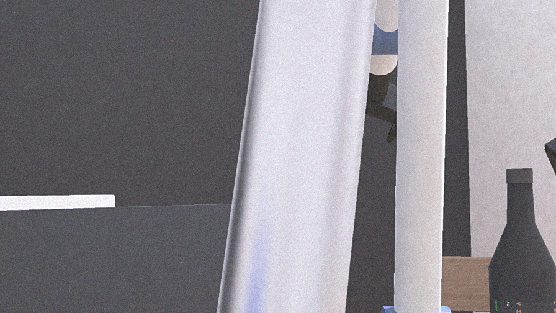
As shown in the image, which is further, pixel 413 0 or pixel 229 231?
pixel 413 0

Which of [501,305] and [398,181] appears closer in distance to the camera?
[398,181]

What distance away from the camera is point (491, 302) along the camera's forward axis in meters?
0.820

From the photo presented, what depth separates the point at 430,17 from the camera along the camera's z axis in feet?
2.162

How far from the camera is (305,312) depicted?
23.5 centimetres

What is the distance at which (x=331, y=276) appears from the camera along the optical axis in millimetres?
242

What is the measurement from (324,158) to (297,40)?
4.5 centimetres

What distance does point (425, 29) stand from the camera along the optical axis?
0.660m

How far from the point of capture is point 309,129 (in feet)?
0.812

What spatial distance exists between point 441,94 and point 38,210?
466mm

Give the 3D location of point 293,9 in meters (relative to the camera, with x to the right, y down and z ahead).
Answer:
(0.006, -0.054, 0.259)

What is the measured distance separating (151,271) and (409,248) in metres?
0.364

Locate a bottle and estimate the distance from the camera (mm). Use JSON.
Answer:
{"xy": [521, 256], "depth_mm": 797}

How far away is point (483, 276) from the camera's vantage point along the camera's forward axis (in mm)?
2841

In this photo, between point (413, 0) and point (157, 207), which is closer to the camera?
point (413, 0)

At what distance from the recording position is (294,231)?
240 mm

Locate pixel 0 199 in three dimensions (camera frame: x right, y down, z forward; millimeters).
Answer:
(-819, 128, 2082)

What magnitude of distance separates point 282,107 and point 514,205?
63.4 centimetres
